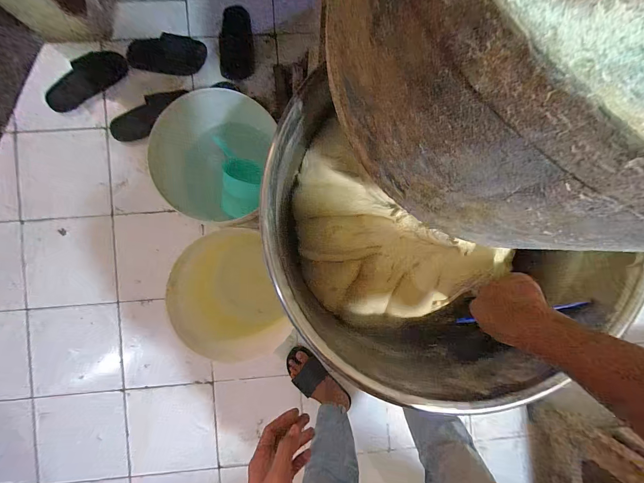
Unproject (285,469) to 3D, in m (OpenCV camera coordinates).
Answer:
(-0.043, 0.270, 0.353)

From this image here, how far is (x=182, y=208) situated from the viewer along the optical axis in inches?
29.58

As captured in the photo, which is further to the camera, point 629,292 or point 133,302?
point 133,302

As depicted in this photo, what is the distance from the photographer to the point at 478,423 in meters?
1.077

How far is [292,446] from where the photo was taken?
14.64 inches

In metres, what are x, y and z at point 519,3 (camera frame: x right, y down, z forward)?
(0.060, -0.072, 0.090)

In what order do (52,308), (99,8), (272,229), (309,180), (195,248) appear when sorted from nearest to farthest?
(272,229), (309,180), (195,248), (99,8), (52,308)

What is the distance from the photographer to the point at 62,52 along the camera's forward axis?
0.898 metres

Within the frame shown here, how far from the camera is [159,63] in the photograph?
961 millimetres

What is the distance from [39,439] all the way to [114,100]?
1.219m

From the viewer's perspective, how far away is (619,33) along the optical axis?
0.304 ft

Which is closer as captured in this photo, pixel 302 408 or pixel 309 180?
pixel 309 180

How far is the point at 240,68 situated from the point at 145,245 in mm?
675

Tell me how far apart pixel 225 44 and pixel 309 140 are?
708mm

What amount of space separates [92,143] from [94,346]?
743mm

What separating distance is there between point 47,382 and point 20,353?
14.4 cm

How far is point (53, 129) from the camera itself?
978mm

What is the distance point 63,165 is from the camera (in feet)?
3.495

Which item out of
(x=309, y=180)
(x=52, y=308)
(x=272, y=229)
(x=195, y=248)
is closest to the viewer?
(x=272, y=229)

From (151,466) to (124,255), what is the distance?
890 millimetres

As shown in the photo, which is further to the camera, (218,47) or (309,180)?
(218,47)

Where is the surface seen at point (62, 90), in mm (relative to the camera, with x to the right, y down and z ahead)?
(-803, -468, 921)

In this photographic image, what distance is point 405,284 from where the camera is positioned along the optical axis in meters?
0.522
